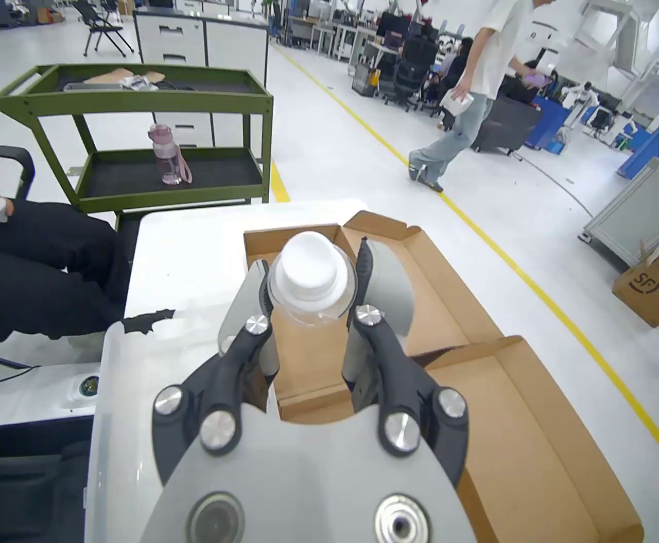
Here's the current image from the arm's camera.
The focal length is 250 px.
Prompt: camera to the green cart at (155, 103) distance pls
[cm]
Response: 63.3 cm

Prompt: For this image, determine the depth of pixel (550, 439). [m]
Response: 0.358 m

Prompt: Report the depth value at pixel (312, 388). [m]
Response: 0.386 m

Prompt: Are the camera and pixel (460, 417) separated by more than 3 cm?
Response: yes

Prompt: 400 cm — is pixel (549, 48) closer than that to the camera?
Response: yes

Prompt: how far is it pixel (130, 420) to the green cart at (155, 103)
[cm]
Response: 73.8 cm

